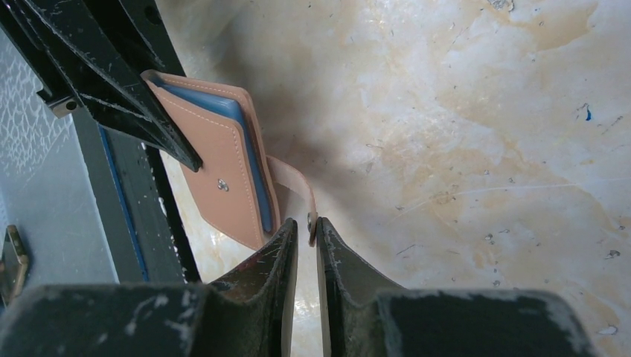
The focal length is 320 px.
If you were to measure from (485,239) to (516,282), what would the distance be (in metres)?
0.021

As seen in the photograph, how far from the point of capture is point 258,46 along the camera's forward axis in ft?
0.686

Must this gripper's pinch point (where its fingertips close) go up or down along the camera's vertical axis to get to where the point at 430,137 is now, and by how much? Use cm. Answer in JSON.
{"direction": "up", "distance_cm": 4.1}

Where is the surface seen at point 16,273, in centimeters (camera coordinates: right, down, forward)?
(-48.0, 14.9, 51.1)

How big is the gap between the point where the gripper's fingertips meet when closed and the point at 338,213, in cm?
4.1

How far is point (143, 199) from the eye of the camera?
1.007 ft

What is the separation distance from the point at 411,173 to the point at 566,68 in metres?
0.074

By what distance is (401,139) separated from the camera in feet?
0.530

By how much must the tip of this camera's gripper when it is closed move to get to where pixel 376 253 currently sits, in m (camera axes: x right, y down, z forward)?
(0.037, 0.019, 0.027)

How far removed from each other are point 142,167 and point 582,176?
32.2 cm

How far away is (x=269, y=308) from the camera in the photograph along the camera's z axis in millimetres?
60

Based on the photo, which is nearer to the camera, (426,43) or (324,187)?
(426,43)

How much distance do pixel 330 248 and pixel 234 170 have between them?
8.1 centimetres

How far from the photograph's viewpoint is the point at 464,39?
14.1cm

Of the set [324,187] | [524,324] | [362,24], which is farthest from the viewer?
[324,187]

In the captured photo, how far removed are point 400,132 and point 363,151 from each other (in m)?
0.023

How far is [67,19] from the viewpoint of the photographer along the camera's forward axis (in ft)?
0.476

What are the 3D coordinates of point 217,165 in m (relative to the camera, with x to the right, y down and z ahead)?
(-0.053, -0.008, 0.174)

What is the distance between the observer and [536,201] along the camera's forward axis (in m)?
0.132

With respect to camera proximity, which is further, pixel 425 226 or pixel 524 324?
pixel 425 226

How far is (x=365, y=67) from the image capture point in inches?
6.64

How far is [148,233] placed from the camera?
1.004 feet

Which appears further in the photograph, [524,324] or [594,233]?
[594,233]

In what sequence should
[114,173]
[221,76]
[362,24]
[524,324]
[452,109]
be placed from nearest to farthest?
[524,324] → [452,109] → [362,24] → [221,76] → [114,173]

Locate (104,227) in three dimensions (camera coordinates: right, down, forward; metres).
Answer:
(-0.231, 0.051, 0.349)

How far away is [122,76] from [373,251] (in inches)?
6.26

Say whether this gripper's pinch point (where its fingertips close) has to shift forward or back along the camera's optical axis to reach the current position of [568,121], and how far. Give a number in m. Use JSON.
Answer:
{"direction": "back", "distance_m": 0.026}
